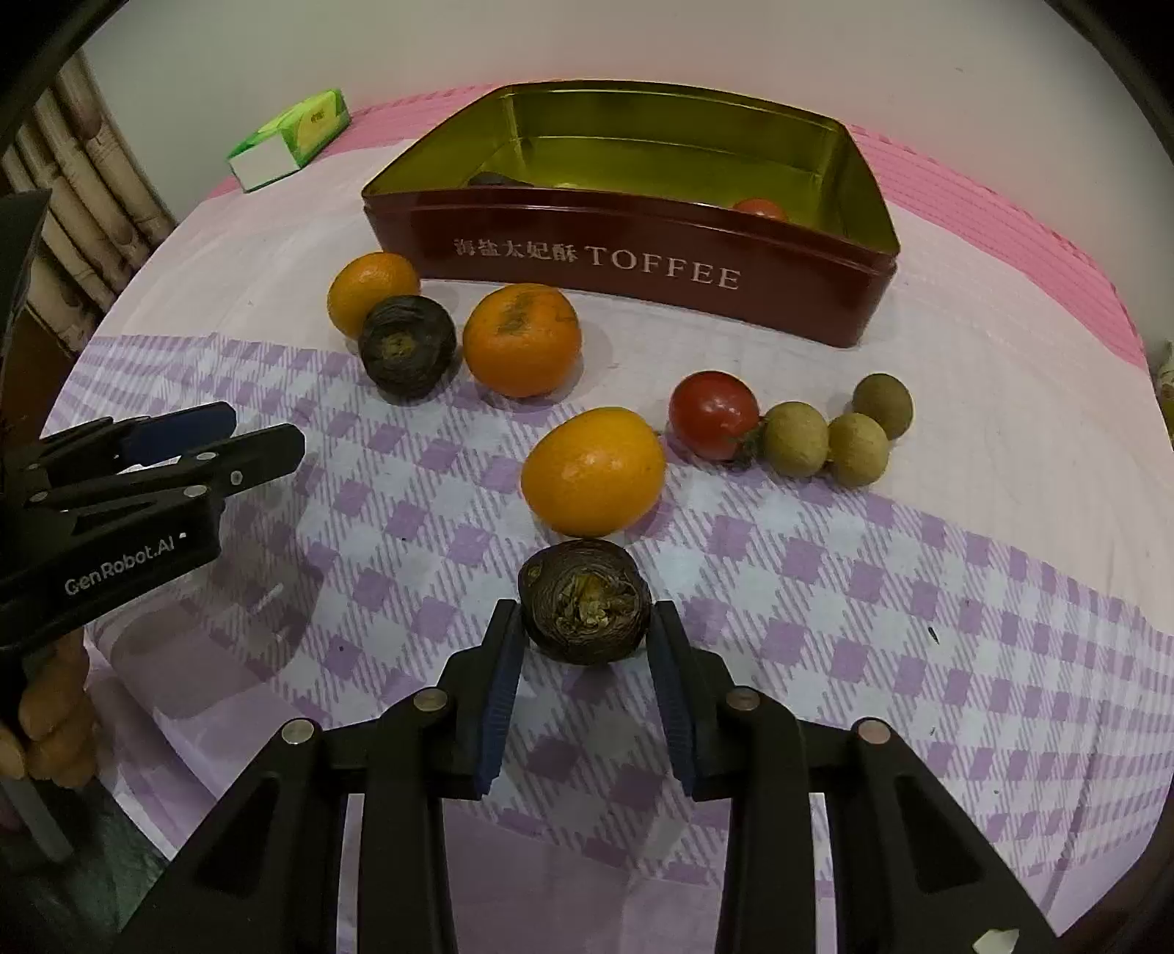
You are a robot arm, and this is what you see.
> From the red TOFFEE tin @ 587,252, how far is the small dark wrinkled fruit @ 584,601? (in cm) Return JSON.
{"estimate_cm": 13.1}
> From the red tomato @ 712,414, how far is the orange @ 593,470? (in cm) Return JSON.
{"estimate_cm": 4.1}
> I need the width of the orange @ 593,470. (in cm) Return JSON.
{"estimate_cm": 3.9}
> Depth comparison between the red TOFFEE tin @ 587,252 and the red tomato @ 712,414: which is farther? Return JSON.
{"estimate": "red TOFFEE tin"}
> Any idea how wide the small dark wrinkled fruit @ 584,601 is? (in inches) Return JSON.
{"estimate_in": 1.3}
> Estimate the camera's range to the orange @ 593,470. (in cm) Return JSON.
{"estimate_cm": 11.4}
